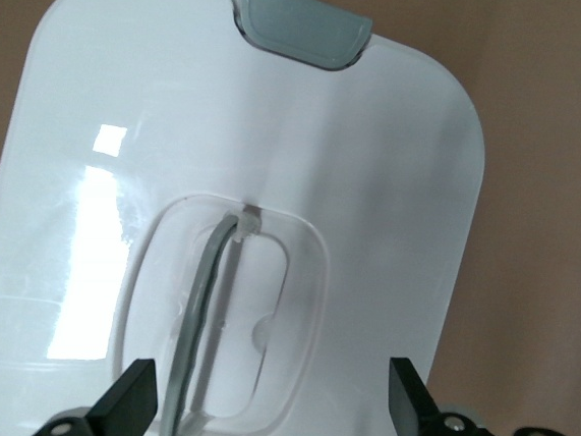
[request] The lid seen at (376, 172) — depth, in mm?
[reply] 235 millimeters.
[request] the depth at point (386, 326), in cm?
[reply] 24.5 centimeters.
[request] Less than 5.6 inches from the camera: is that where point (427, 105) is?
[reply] No.
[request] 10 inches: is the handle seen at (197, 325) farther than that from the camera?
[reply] No.
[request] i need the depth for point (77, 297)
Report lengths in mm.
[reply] 224 millimeters.
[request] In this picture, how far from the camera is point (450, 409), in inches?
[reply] 11.3 inches or so.
